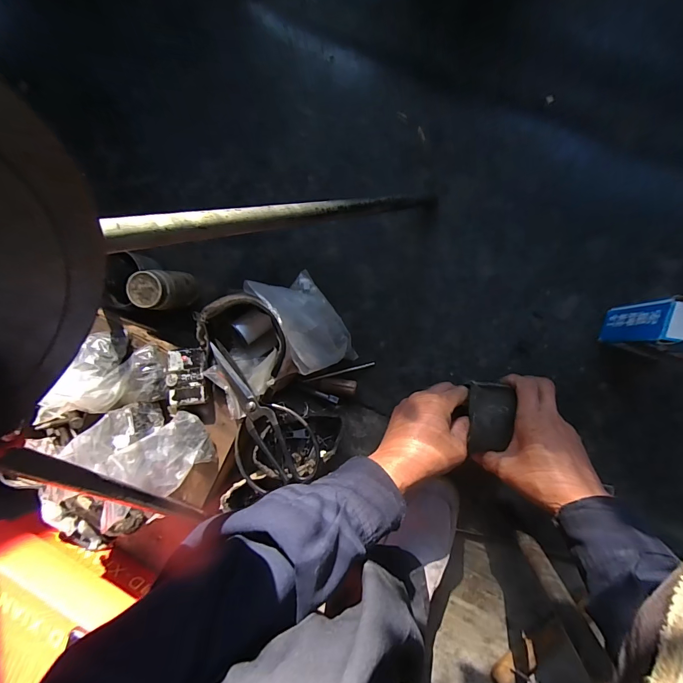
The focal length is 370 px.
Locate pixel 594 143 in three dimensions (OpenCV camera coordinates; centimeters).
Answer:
(31.7, -24.7, 46.4)

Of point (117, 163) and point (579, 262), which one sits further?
point (117, 163)

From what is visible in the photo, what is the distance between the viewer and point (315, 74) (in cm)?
51.1

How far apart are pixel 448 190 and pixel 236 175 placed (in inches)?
11.67

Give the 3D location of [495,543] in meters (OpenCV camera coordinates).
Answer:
(0.209, 0.273, 0.492)

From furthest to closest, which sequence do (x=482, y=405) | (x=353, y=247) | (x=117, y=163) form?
(x=117, y=163)
(x=353, y=247)
(x=482, y=405)

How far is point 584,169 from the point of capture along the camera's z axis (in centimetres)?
46.7

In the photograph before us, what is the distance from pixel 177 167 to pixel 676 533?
32.16 inches

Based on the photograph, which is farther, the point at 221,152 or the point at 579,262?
the point at 221,152

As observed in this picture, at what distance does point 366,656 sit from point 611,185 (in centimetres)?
55.9

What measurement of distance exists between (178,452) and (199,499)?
0.08 meters

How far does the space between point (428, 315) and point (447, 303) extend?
0.03 m

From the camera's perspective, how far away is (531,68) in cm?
47.1

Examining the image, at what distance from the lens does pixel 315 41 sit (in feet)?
1.67

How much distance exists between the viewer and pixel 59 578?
546 mm

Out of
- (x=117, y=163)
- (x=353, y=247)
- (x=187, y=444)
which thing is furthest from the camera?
(x=117, y=163)

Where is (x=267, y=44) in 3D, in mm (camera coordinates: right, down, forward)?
(-102, -411, 520)

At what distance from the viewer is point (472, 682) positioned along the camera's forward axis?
19.07 inches

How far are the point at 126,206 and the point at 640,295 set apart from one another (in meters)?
0.71

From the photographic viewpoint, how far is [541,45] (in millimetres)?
465

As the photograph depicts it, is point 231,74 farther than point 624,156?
Yes

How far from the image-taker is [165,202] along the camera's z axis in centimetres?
55.5

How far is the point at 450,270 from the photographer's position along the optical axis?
49.3 centimetres
